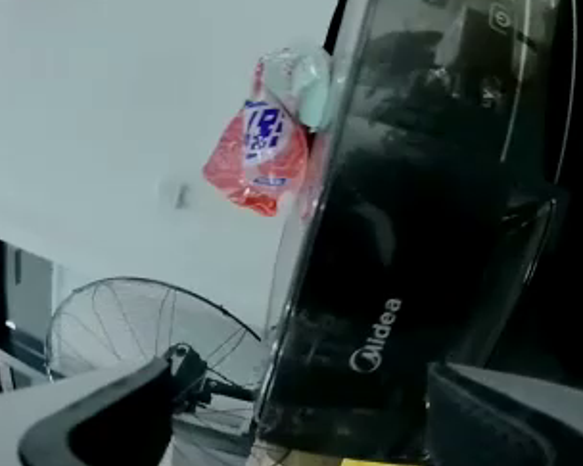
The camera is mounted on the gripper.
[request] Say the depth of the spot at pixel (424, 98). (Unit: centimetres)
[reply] Its depth is about 14.0 cm.
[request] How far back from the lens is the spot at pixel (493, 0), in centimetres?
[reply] That's 12.7 cm.
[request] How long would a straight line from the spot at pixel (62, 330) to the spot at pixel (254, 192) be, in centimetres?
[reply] Around 186.0 cm.
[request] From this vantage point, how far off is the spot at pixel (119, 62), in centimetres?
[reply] Estimated at 86.5 cm.
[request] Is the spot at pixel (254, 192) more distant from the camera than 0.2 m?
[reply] yes
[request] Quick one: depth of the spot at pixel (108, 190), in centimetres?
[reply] 94.5 cm or so.
